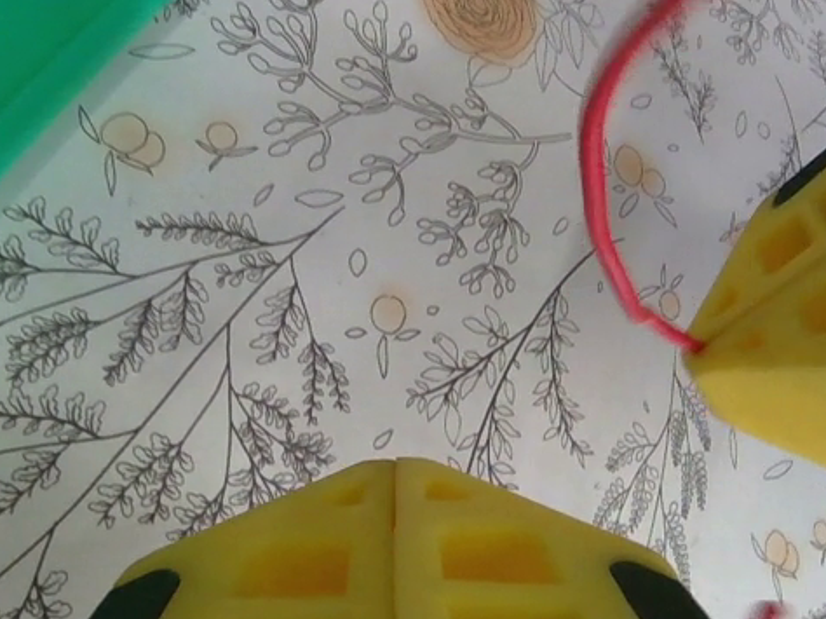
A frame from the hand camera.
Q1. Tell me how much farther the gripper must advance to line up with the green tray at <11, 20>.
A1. Looking down the gripper's axis, the fingertips are behind the green tray at <11, 20> by 3.4 centimeters.

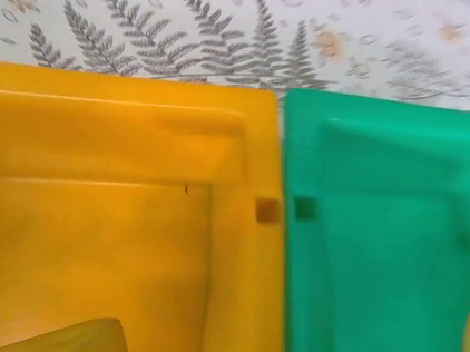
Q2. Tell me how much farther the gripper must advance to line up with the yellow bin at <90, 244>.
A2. Looking down the gripper's axis, the fingertips are behind the yellow bin at <90, 244> by 6.9 centimeters.

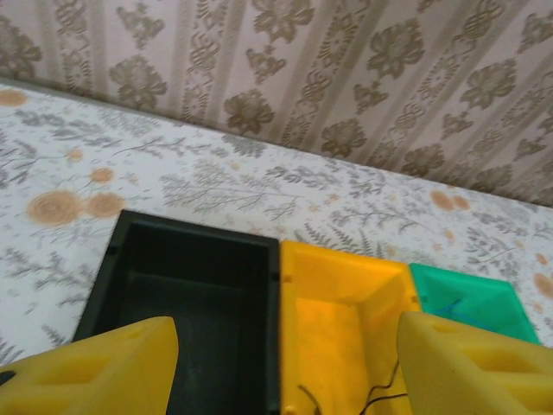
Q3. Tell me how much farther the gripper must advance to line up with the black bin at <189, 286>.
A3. Looking down the gripper's axis, the fingertips are behind the black bin at <189, 286> by 16.7 centimeters.

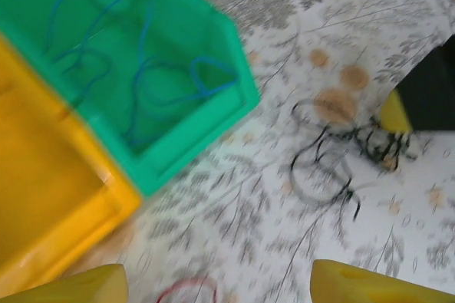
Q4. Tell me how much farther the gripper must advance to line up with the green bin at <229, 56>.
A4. Looking down the gripper's axis, the fingertips are behind the green bin at <229, 56> by 16.2 centimeters.

